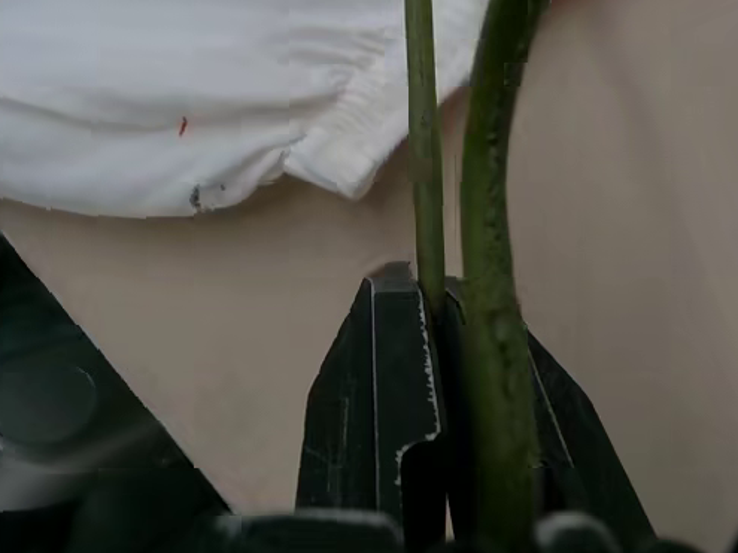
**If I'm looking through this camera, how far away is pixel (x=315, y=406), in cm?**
around 6.6 cm

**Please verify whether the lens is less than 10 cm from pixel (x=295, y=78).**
no

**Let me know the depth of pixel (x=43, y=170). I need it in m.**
around 0.221 m

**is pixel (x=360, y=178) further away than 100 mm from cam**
yes

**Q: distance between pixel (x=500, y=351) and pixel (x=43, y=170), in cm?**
around 21.4 cm

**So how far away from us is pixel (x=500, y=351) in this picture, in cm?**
around 6.5 cm

